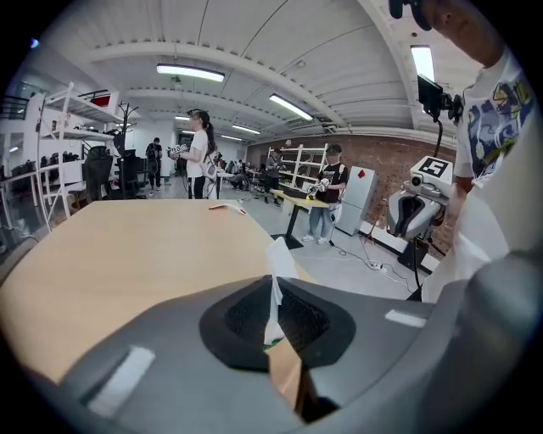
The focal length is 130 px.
How far away from the viewer does pixel (258, 164) sit? Report lengths in meters. Roughly is fine. Return JSON.
Answer: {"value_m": 5.0}
camera to pixel (175, 247) distance pls
Report lengths in meters. Roughly is fine. Return JSON.
Answer: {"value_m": 0.3}
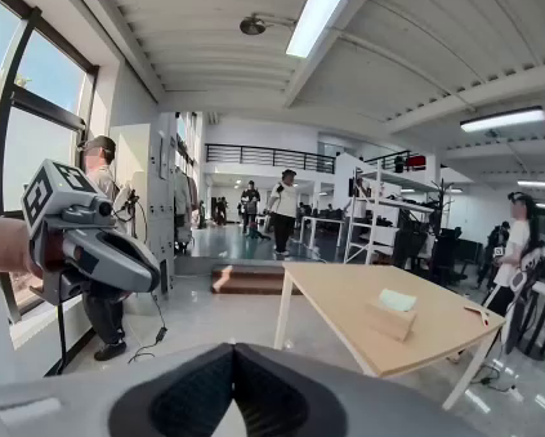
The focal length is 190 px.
How far away from the viewer does the box at (388, 321) sit? Report lengths in meters. Roughly is fine. Return JSON.
Answer: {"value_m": 0.5}
camera to pixel (164, 266) distance pls
Report lengths in meters. Roughly is fine. Return JSON.
Answer: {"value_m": 1.9}
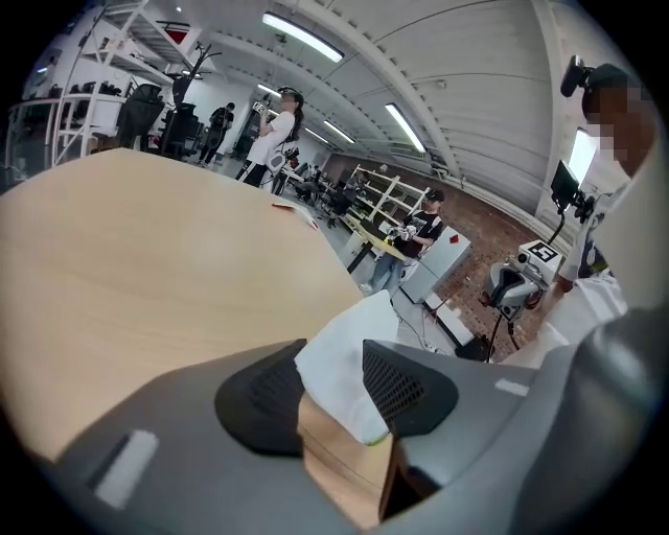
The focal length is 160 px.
How far away from the viewer does pixel (214, 190) sit? Report lengths in meters. Roughly is fine. Return JSON.
Answer: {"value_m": 0.4}
camera to pixel (295, 283) distance pls
Report lengths in meters. Roughly is fine. Return JSON.
Answer: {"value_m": 0.3}
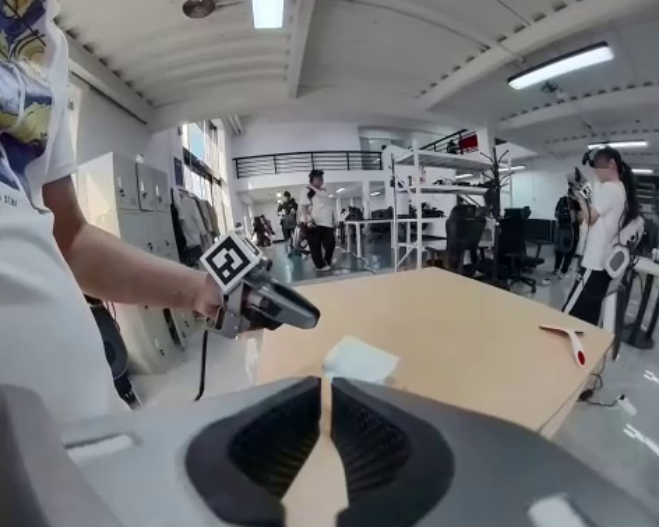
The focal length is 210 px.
How far away from the viewer does the tissue at (359, 361) sit? Report lengths in meters. Roughly is fine. Return JSON.
Answer: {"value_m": 0.3}
camera to pixel (204, 215) distance pls
Report lengths in meters. Roughly is fine. Return JSON.
Answer: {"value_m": 2.9}
